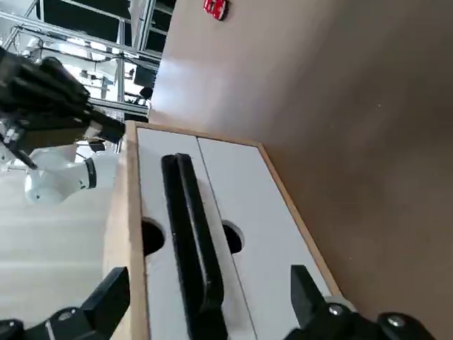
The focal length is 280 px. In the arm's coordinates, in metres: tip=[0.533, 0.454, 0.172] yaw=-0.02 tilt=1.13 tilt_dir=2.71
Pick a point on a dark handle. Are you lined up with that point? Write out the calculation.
Dark handle: pixel (200, 274)
Going straight down, the gripper lands at: (398, 257)
Error right in the image ≈ -0.058 m
Error up in the image ≈ -0.009 m
Image right, in the arm's axes = (cos(yaw), sin(yaw)) = (cos(-0.02), sin(-0.02)) = (1.000, -0.020)
Image up, in the arm's axes = (-sin(yaw), cos(yaw)) = (0.020, 1.000)
Move = error right · image right + error up · image up = -0.058 · (1.000, -0.020) + (-0.009) · (0.020, 1.000) = (-0.058, -0.008) m
New position = tip + move = (0.533, 0.454) + (-0.058, -0.008) = (0.475, 0.446) m
Length of the move = √((-0.058)² + (-0.008)²) = 0.059 m
Lined up (within 0.02 m)? 0.059 ≥ 0.02, so no
